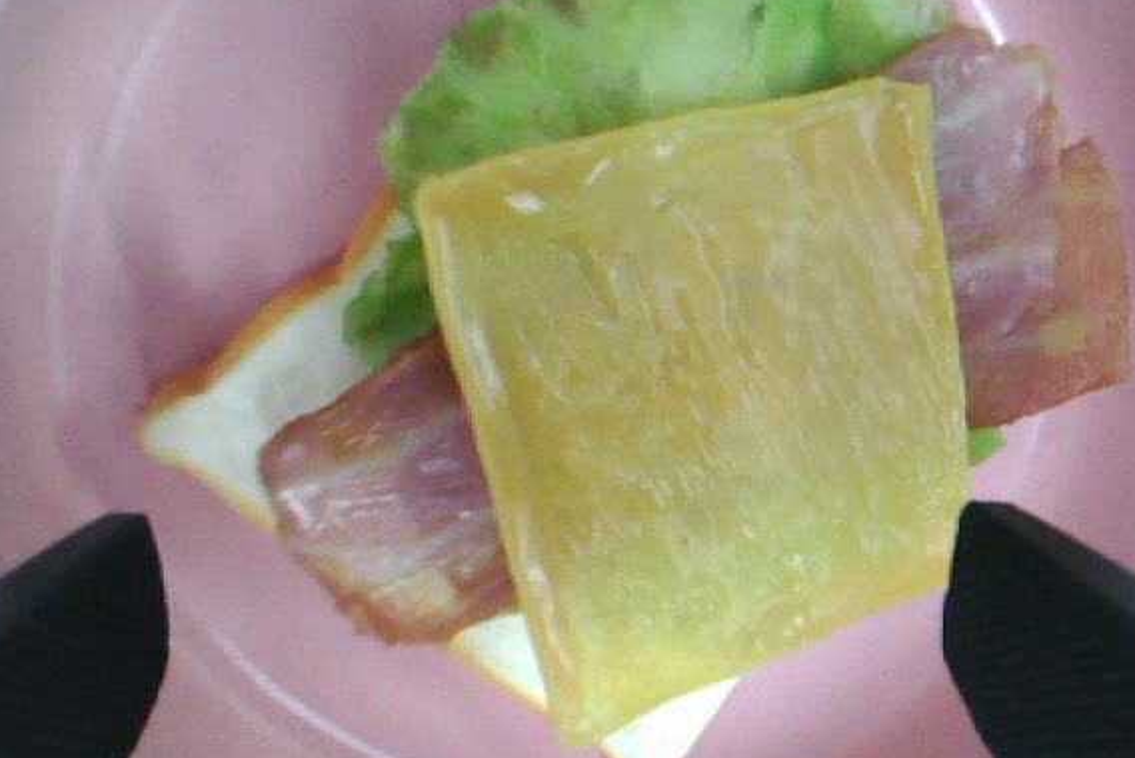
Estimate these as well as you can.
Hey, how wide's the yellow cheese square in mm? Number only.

71

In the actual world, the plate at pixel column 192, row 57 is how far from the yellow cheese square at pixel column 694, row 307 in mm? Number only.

84

